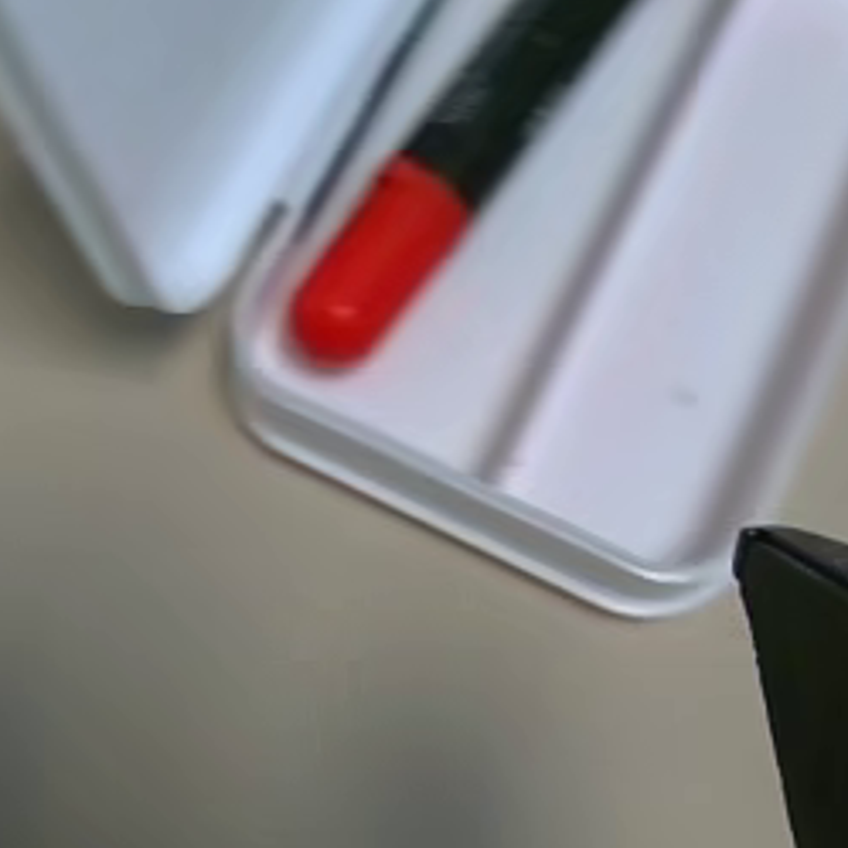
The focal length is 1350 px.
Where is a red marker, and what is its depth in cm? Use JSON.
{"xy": [434, 189], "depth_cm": 21.3}
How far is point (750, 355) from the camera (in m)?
0.213
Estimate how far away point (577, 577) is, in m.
0.200
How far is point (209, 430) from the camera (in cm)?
20.8
